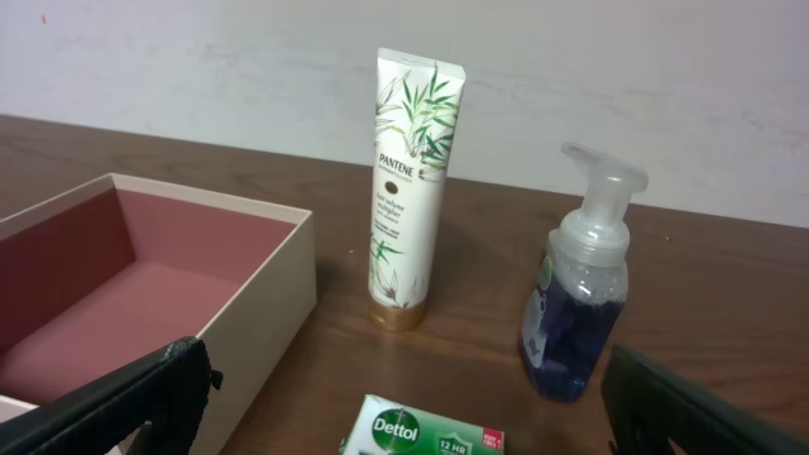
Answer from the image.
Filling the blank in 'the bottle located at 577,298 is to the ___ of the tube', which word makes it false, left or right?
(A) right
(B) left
(B) left

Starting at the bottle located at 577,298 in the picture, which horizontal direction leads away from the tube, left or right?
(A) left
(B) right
(B) right

